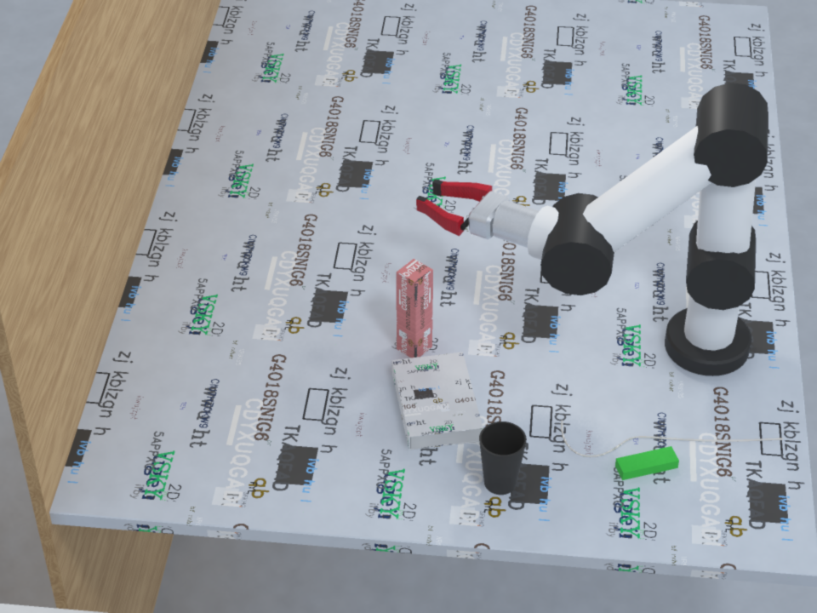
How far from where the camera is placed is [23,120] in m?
2.380

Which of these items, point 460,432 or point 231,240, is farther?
point 231,240

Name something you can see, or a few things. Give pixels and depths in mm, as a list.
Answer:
- cup (501, 455): 2550 mm
- book (437, 401): 2731 mm

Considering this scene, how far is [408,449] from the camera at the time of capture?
2.696m

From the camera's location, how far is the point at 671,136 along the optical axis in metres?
3.296

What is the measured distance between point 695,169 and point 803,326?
1584 millimetres

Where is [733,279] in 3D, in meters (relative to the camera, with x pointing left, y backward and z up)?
(-0.517, -2.676, 0.043)

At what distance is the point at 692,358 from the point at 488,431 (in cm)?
41.7

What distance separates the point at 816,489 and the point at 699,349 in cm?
97.4

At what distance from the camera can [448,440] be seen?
8.851 feet

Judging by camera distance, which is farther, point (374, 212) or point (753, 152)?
point (374, 212)

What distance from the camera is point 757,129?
249.8 cm

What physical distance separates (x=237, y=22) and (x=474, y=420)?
50.20 inches

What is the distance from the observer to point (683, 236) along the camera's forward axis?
3078 millimetres

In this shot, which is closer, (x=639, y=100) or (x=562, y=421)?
(x=562, y=421)

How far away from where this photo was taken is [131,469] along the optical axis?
2.666 metres

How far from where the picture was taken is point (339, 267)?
3.015 meters

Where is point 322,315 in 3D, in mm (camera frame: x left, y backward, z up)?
(149, -2924, -16)
